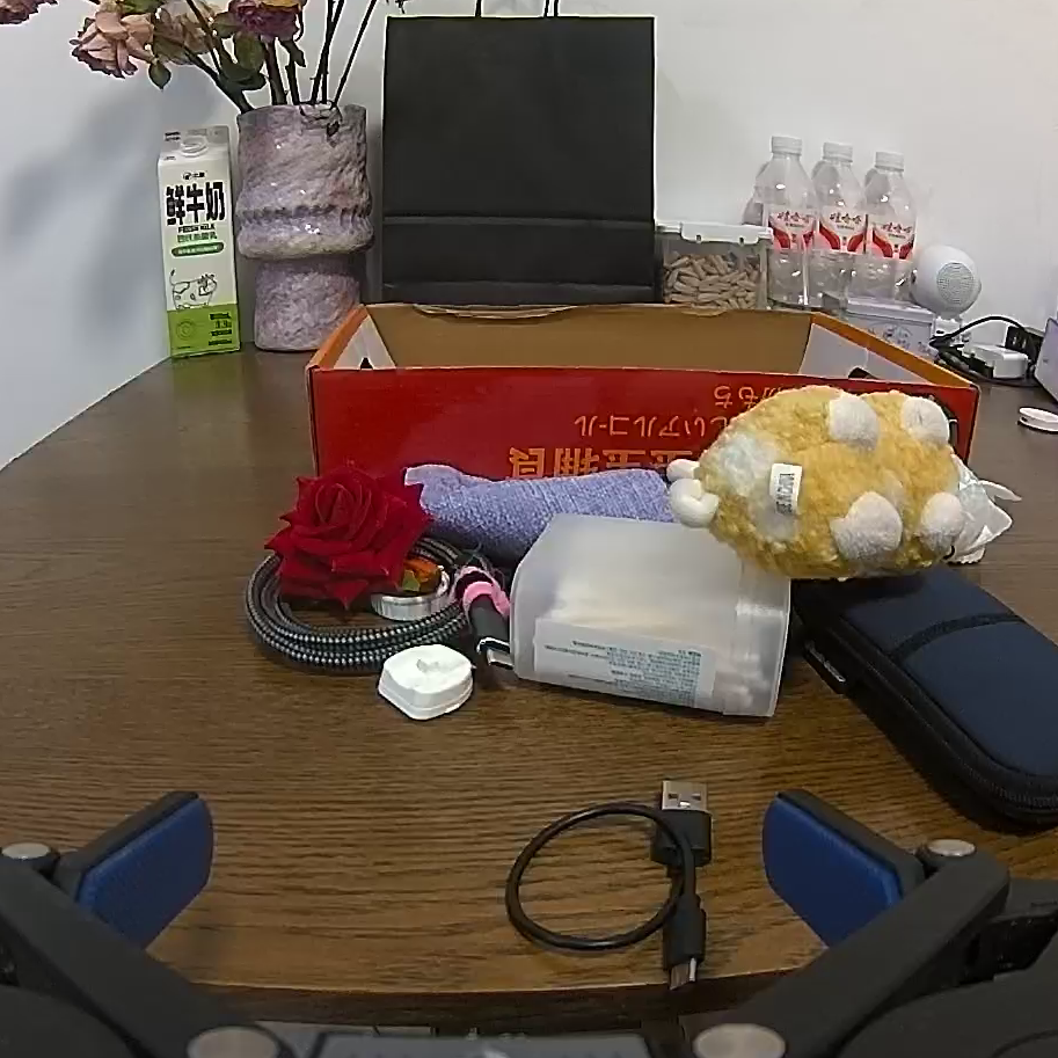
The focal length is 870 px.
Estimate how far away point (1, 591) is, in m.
0.340
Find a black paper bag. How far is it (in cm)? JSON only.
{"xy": [516, 155], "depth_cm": 73.0}
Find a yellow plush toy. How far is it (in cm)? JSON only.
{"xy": [833, 487], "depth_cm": 21.6}
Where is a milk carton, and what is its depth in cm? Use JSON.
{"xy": [199, 243], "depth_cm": 77.2}
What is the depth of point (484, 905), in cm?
19.3
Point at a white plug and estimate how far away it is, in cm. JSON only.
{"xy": [423, 684], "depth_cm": 26.2}
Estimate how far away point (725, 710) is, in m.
0.254
